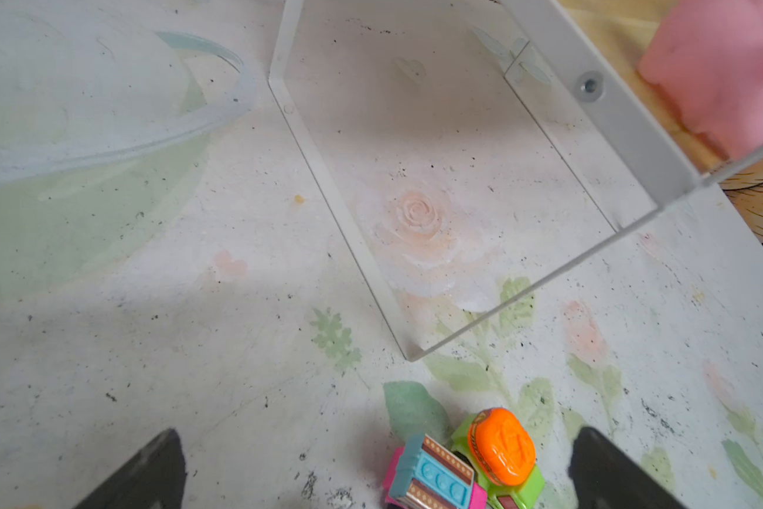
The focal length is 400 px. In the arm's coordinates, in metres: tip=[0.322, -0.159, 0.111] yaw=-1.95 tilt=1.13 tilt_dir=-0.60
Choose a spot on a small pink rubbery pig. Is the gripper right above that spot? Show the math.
Small pink rubbery pig: at (743, 60)
Going straight down, the gripper lands at: (280, 491)
Gap right in the image ≈ 0.065 m
Gap up in the image ≈ 0.075 m
Image right, in the arm's axes = (cos(yaw), sin(yaw)) = (cos(-1.95), sin(-1.95)) = (-0.370, -0.929)
Image up, in the arm's axes = (-sin(yaw), cos(yaw)) = (0.929, -0.370)
Move = gap right · image right + gap up · image up = 0.065 · (-0.370, -0.929) + 0.075 · (0.929, -0.370) = (0.046, -0.088) m
Target = tip + move = (0.322, -0.159) + (0.046, -0.088) = (0.368, -0.247) m
Length of the move = √(0.046² + (-0.088)²) = 0.099 m
Lined up (within 0.02 m)? 0.099 ≥ 0.02, so no
